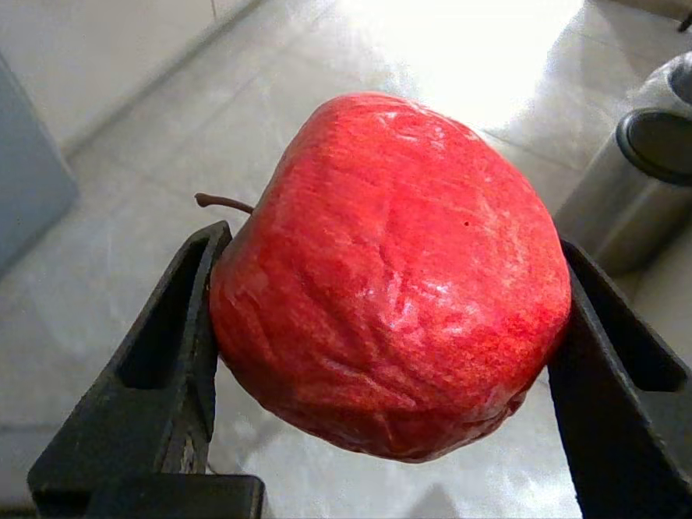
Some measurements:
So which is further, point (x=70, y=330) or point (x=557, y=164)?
Point (x=557, y=164)

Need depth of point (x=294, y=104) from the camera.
1.3 metres

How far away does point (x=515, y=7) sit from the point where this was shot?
1.5 metres

